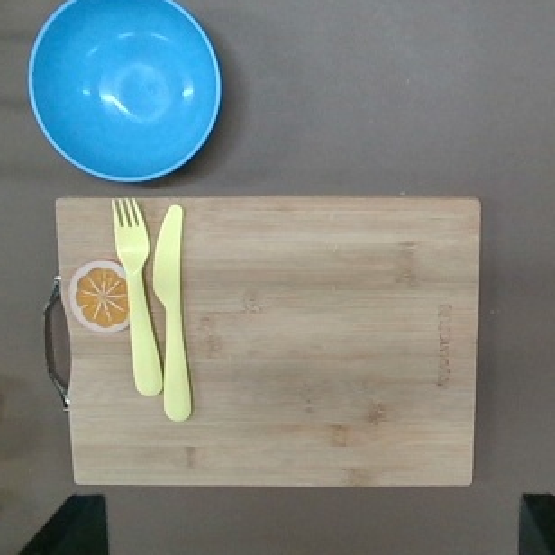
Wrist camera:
The blue bowl seen at [123, 65] sits toward which compass direction, west or east, if this photo was taken with the camera level and looking north?
1: east 2: west
2
The orange seen at [98, 291] is bigger than the blue bowl seen at [123, 65] in real life: false or true?
1: false 2: true
1
